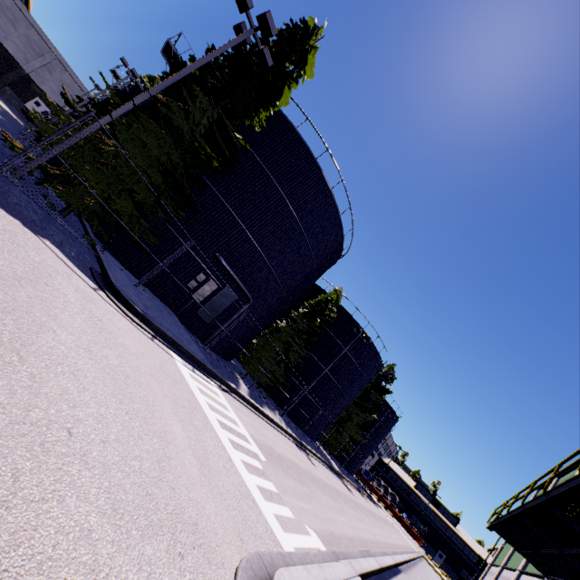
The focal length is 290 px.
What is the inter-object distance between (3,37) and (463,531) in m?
130

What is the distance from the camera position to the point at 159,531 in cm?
303

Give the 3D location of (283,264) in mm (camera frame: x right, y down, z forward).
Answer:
(-437, -1659, 18625)

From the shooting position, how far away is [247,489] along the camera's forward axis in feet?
19.4

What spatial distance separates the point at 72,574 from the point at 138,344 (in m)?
5.69

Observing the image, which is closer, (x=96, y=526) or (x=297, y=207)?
(x=96, y=526)

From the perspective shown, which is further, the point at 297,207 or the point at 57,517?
the point at 297,207

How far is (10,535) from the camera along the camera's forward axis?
190 centimetres

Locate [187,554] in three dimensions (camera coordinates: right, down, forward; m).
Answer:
(-1.10, 2.83, 3.11)

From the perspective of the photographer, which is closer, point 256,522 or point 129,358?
point 256,522

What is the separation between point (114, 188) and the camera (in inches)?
426

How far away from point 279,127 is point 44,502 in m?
18.3

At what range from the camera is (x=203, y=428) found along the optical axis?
6.53m

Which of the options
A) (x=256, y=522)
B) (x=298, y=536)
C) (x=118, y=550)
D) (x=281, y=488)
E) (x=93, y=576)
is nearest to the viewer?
(x=93, y=576)

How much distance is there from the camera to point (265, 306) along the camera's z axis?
1972 centimetres

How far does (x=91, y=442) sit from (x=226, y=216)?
13988 millimetres

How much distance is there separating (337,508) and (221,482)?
10713mm

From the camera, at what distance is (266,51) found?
447 inches

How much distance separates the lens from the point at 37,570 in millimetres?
1879

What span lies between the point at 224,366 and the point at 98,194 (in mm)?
11096

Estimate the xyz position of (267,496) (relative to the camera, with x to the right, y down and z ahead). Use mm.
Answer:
(-508, 4713, 6629)

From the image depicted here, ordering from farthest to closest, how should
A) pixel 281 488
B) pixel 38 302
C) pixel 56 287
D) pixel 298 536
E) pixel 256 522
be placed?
1. pixel 281 488
2. pixel 298 536
3. pixel 56 287
4. pixel 256 522
5. pixel 38 302

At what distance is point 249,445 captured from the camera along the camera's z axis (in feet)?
28.7
